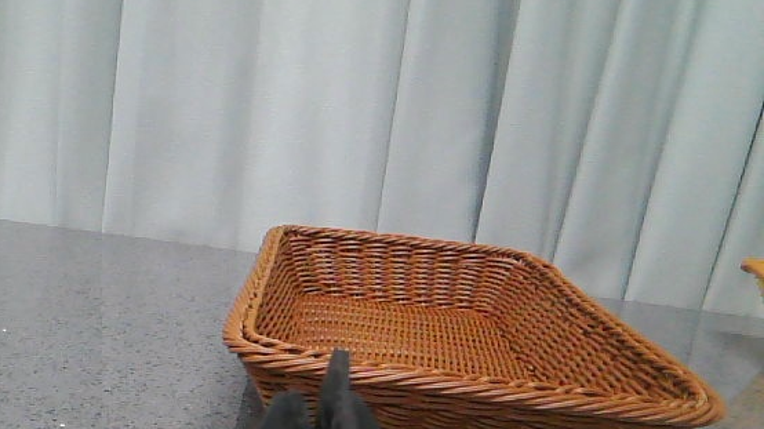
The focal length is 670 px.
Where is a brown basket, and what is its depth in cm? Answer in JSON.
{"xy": [461, 352], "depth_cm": 49.7}
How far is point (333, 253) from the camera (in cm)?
60.7
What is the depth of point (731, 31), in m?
0.728
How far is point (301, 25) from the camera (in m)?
0.722
